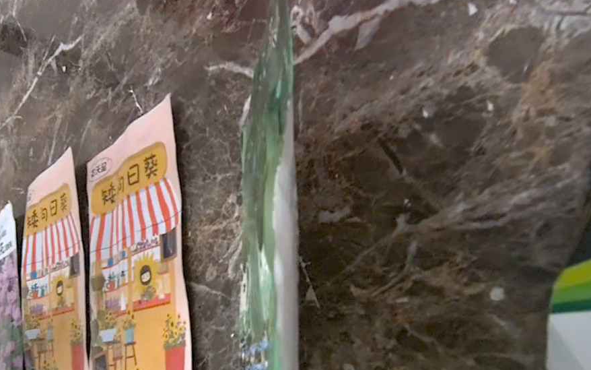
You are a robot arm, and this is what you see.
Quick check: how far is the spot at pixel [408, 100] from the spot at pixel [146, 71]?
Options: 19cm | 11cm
19cm
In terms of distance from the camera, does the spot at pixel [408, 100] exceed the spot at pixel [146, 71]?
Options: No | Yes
No
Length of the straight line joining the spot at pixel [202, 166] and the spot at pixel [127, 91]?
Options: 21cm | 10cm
10cm
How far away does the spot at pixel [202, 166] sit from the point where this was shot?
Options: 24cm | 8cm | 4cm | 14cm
24cm
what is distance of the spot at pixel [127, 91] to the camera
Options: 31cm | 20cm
31cm
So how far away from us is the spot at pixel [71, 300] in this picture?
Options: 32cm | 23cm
32cm
